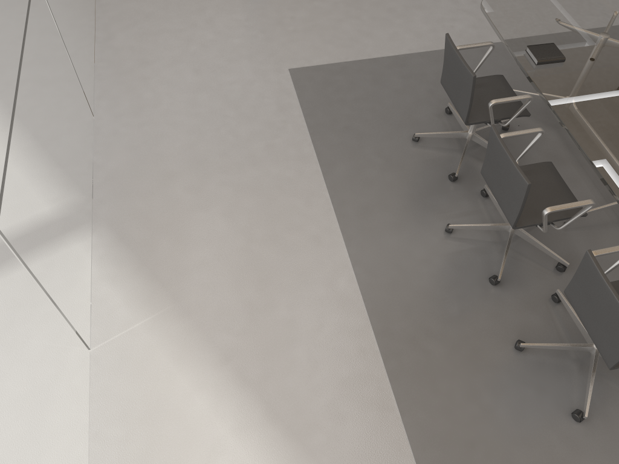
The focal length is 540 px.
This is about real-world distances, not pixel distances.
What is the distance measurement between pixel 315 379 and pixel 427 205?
4.55ft

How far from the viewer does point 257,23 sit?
184 inches

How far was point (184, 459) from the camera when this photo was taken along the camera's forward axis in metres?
2.55

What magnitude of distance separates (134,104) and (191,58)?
26.5 inches

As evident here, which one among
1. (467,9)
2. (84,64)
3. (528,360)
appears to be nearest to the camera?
(528,360)

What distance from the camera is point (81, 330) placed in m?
2.78

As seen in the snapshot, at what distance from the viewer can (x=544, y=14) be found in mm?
3542

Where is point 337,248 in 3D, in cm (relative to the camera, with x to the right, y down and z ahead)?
(17, 10, 328)

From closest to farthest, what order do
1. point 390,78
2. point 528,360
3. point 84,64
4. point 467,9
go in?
point 528,360 → point 84,64 → point 390,78 → point 467,9

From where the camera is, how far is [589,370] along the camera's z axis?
9.08 ft

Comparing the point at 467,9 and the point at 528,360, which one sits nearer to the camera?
the point at 528,360

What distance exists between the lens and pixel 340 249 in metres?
3.28

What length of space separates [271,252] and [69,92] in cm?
162

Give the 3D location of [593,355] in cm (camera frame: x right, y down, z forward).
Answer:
(147, 64, 278)

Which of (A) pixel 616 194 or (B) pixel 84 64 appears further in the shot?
(B) pixel 84 64

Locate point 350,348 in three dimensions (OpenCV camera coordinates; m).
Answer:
(0.22, 0.63, 2.90)

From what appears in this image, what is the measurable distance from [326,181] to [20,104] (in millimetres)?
1859

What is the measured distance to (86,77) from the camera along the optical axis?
3.93 meters

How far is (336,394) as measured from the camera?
2.75 metres

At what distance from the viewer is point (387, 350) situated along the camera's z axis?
9.48ft

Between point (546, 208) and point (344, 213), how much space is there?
1226 millimetres

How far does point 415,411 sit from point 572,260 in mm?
1410

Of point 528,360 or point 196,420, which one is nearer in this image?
point 196,420
